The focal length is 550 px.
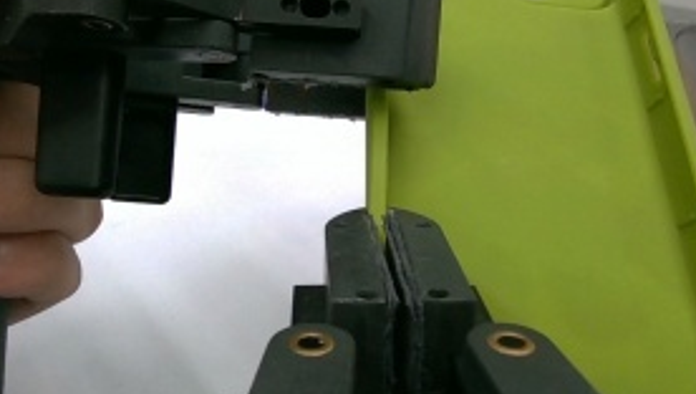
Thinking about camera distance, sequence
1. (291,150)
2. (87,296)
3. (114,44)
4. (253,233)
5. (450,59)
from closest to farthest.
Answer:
1. (114,44)
2. (450,59)
3. (87,296)
4. (253,233)
5. (291,150)

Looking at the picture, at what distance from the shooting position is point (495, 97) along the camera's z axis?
0.517ft

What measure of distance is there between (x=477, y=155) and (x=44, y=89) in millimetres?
102

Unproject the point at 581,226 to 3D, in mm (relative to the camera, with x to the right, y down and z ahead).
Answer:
(56, 7, 132)

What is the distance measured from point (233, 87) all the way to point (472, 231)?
81 mm

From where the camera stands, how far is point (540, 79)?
0.16 meters

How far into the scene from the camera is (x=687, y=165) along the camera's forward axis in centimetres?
13.5

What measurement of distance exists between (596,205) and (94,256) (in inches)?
10.07

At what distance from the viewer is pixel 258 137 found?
421 millimetres

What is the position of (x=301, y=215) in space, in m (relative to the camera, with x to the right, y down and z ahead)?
(-0.028, 0.012, 0.331)

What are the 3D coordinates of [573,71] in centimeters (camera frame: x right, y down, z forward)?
(6.7, -3.7, 16.7)

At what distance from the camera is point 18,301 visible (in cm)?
14.5

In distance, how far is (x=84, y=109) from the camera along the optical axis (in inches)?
4.44

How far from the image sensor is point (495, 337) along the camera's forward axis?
0.215 ft

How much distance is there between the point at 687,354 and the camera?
0.380 ft

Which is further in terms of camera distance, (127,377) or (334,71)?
(127,377)

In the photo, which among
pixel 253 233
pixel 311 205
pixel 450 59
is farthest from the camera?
pixel 311 205

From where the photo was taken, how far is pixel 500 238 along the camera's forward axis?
0.418 feet

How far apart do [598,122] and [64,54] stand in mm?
135

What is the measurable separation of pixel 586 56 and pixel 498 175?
60 mm

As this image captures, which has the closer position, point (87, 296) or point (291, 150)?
point (87, 296)

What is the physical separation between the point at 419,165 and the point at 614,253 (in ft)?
0.16

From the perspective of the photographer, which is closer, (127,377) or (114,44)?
(114,44)
